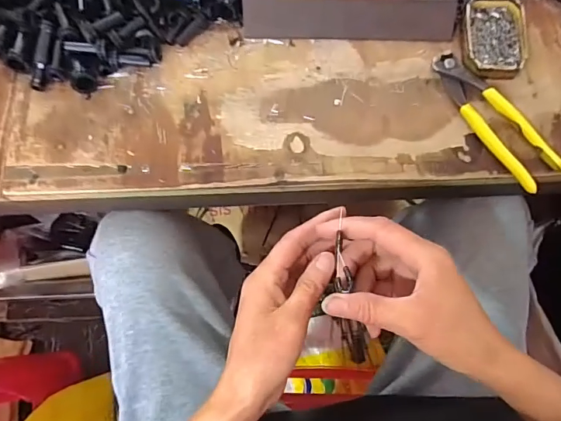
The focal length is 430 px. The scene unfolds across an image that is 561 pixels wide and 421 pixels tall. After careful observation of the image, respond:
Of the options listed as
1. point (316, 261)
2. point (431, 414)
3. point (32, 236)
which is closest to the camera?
point (316, 261)

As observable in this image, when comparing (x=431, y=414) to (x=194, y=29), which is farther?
(x=194, y=29)

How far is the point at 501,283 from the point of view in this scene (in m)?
0.43

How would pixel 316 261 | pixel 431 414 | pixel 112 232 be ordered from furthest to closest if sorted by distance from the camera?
pixel 112 232
pixel 431 414
pixel 316 261

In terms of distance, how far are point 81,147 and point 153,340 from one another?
0.20m

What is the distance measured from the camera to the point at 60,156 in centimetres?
44.3

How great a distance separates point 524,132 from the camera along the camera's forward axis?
406 mm

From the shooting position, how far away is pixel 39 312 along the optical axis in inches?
45.17

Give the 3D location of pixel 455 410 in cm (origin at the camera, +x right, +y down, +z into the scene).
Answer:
(18.2, 20.8, 41.5)

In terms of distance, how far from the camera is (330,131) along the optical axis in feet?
1.44

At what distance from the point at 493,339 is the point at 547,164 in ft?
0.71

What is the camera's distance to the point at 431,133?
0.43 m

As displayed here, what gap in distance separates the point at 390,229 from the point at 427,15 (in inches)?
10.58

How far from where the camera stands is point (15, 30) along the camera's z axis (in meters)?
0.48

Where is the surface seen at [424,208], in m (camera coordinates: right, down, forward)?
(0.181, -0.001, 0.526)

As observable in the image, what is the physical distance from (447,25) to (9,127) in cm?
44.5

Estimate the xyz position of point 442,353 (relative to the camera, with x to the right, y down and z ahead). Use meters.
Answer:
(0.109, 0.095, 0.271)

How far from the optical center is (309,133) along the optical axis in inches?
17.27

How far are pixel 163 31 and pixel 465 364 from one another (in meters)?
0.42

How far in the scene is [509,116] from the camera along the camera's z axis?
1.358 ft

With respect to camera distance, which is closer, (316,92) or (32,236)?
(316,92)

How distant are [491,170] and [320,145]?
0.552 feet

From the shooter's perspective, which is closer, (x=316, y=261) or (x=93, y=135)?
(x=316, y=261)
